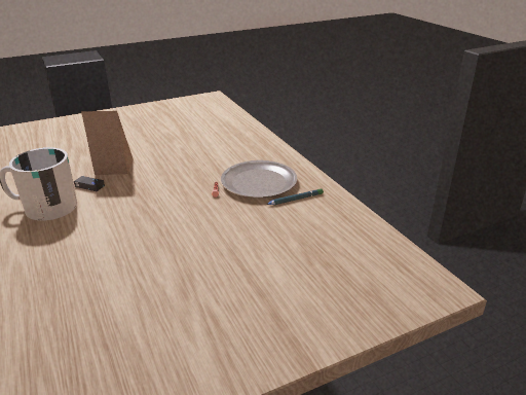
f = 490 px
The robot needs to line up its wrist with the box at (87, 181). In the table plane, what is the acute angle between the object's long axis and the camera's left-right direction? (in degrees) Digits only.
21

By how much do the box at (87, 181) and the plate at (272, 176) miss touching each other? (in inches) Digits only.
9.1

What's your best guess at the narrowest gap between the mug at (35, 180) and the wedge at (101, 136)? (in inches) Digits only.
3.3

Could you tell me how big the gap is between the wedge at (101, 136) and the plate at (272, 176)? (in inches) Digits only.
7.9

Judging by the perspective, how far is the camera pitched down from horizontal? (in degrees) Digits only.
31

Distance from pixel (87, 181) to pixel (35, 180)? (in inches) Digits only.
5.6

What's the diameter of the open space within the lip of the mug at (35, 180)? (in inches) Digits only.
3.4

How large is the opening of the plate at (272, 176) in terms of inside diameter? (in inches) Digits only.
5.6

